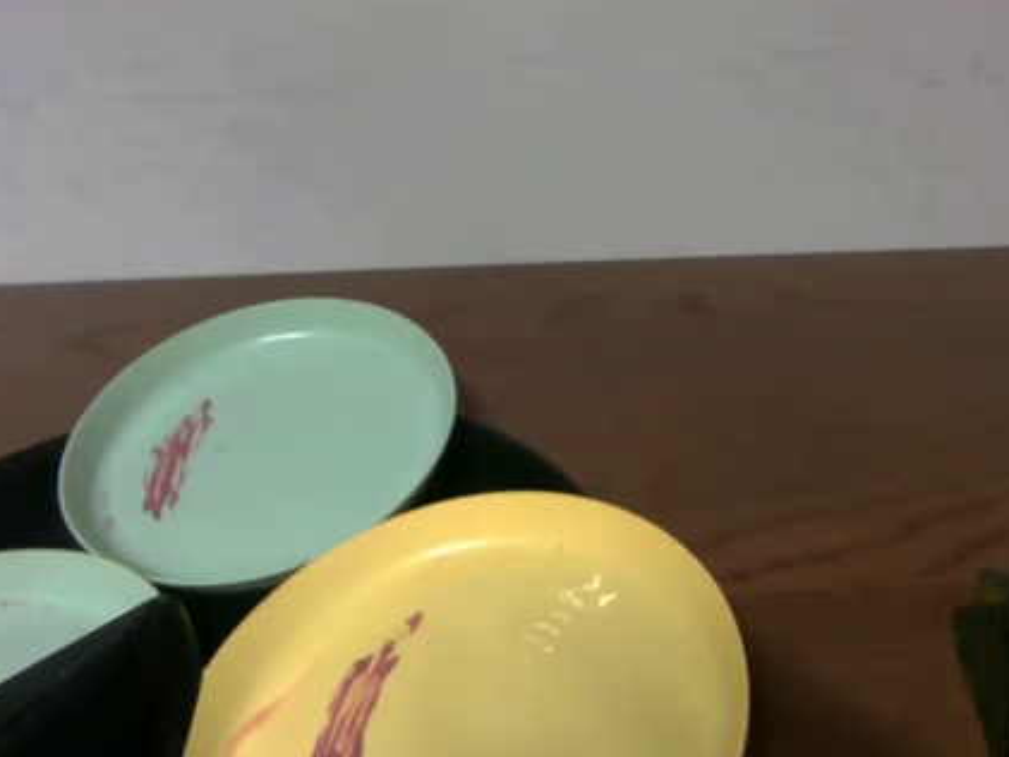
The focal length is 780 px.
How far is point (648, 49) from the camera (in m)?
0.525
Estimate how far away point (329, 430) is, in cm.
38.7
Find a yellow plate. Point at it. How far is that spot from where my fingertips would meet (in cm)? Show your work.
Where the fingertips would meet: at (554, 649), depth ≈ 9.5 cm
Yellow plate: at (497, 655), depth ≈ 27.2 cm
Ahead = object depth − fingertip depth = 27.2 − 9.5 = 17.7 cm
Right of the fingertips ≈ -2.0 cm
Down from the fingertips ≈ 6.8 cm
Total distance = √(ahead² + right² + down²) = √(17.7² + (-2.0)² + 6.8²) = 19.1 cm
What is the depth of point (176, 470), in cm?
36.7
